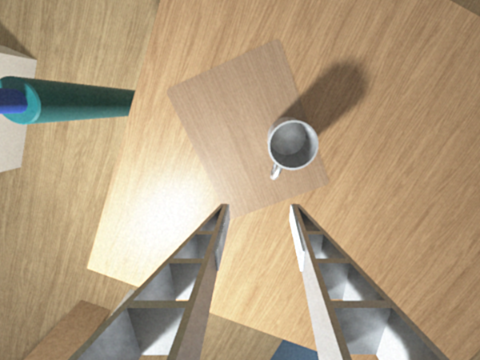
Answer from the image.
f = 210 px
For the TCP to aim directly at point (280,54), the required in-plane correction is 3.7cm right and 12.2cm up.
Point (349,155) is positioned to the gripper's right.
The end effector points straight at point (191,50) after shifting 12.7cm left and 13.0cm up.
